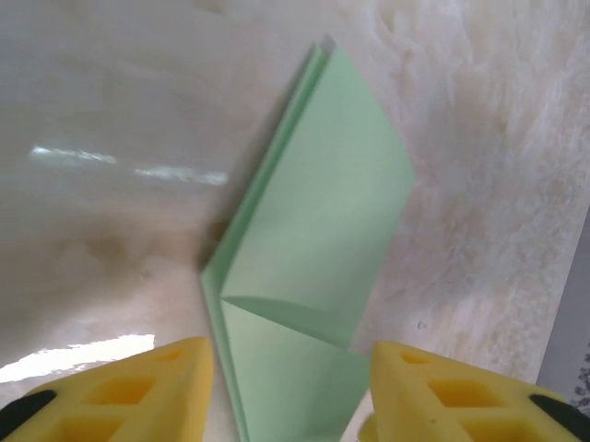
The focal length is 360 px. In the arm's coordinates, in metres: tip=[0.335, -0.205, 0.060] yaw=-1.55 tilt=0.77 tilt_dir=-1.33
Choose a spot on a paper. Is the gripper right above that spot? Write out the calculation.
Paper: at (289, 275)
Going straight down, the gripper lands at: (201, 293)
Offset right in the picture ≈ 0.040 m
Offset up in the picture ≈ -0.006 m (measured parallel to the ground, though from here the point appears above the landing spot)
Picture right, in the arm's axes = (cos(yaw), sin(yaw)) = (cos(-1.55), sin(-1.55)) = (0.021, -1.000)
Picture up, in the arm's axes = (-sin(yaw), cos(yaw)) = (1.000, 0.021)
Move = offset right × picture right + offset up × picture up = 0.040 × (0.021, -1.000) + (-0.006) × (1.000, 0.021) = (-0.005, -0.040) m
Goal = tip + move = (0.335, -0.205) + (-0.005, -0.040) = (0.330, -0.245) m
Distance to move = √((-0.005)² + (-0.040)²) = 0.040 m
Lined up (within 0.02 m)? 0.040 ≥ 0.02, so no
